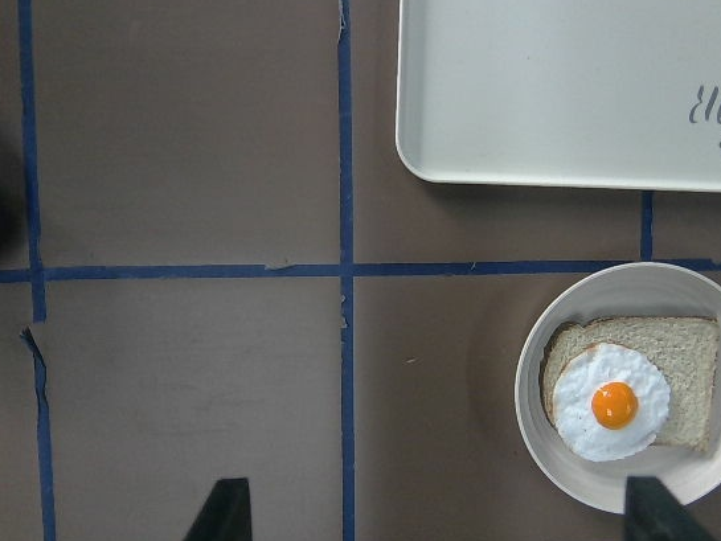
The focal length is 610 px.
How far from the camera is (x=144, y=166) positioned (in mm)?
485

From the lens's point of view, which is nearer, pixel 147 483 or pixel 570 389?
pixel 570 389

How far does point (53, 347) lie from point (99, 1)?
27.0 cm

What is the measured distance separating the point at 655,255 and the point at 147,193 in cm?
40.8

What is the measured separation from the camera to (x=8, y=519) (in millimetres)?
505

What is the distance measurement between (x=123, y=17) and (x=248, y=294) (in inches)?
9.12

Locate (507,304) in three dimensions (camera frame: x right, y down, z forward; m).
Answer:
(0.119, 0.028, 0.491)

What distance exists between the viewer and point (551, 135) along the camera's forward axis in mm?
479

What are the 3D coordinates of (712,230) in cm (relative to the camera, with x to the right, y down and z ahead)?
(28.5, -3.2, 48.6)

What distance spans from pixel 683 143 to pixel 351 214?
271 millimetres

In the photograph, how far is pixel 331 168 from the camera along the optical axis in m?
0.484

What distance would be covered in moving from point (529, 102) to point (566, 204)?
0.281 feet

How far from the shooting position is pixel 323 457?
0.501 metres

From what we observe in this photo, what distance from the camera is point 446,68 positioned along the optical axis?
1.561 feet

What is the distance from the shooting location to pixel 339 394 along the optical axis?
497mm

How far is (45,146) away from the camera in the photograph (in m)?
0.484

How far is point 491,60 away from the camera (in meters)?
0.475

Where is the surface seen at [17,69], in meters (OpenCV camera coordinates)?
(-0.262, -0.154, 0.480)

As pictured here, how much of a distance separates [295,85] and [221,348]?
216mm

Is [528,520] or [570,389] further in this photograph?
[528,520]
